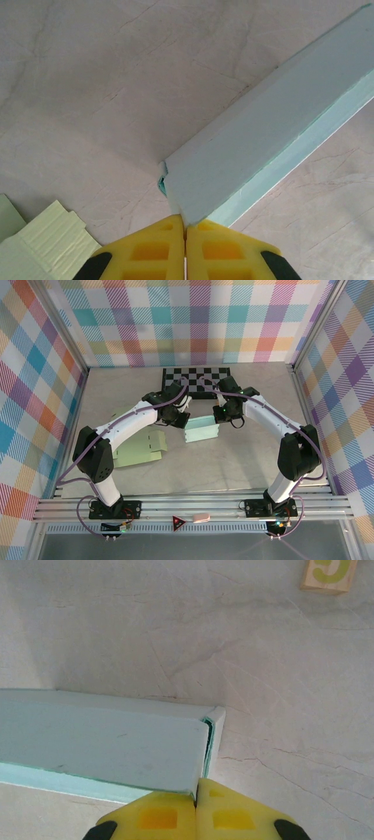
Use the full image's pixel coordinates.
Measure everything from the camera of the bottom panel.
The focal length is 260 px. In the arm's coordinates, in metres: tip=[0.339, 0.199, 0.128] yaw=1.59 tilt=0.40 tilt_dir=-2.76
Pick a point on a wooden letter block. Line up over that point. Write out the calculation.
Wooden letter block: pixel (331, 564)
Spot straight below the gripper: (215, 728)
Offset right in the image ~ 0.078 m
Offset up in the image ~ 0.114 m
Image right, in the arm's axes = (cos(yaw), sin(yaw)) = (cos(1.59), sin(1.59)) = (-0.019, 1.000)
Image up, in the arm's axes = (-sin(yaw), cos(yaw)) = (-1.000, -0.019)
Move = offset right * image right + offset up * image up = 0.078 * (-0.019, 1.000) + 0.114 * (-1.000, -0.019) = (-0.115, 0.076) m
Target = tip + move = (0.339, 0.199) + (-0.115, 0.076) = (0.224, 0.275) m
Distance to move = sqrt((-0.115)**2 + 0.076**2) = 0.138 m
Lined up already (within 0.02 m)? 0.138 >= 0.02, so no
